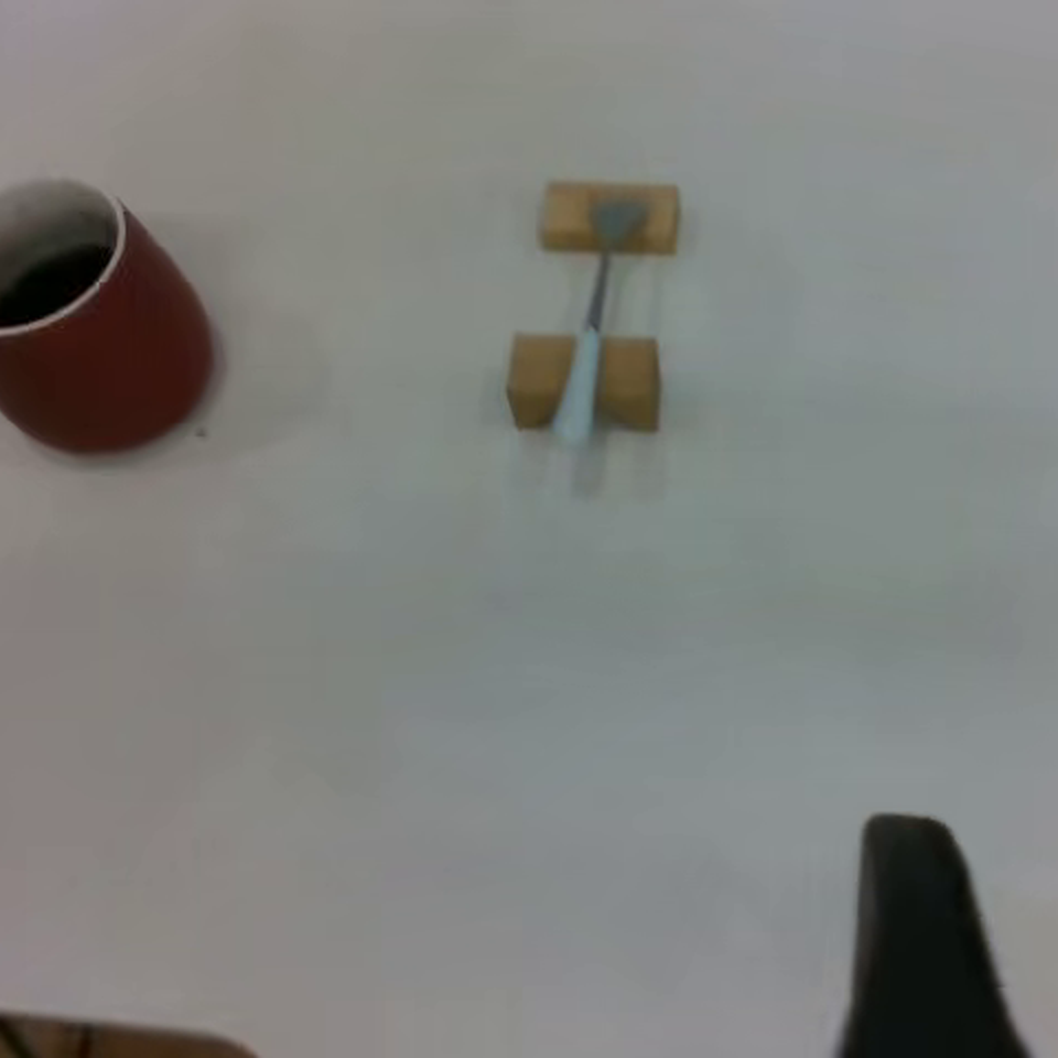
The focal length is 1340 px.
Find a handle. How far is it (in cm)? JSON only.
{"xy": [571, 424], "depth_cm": 54.4}
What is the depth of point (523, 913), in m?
0.482
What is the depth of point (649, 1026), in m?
0.462
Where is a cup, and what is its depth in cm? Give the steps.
Position in the image: (82, 329)
Opposite edges: (85, 186), (85, 450)
Size in the image = 450 - 186 = 264 px
True size ≈ 10.8 cm
Distance from the camera = focal length * true size / size in the image = 1340 * 10.8 / 264 = 54.8 cm
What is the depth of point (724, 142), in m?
0.648
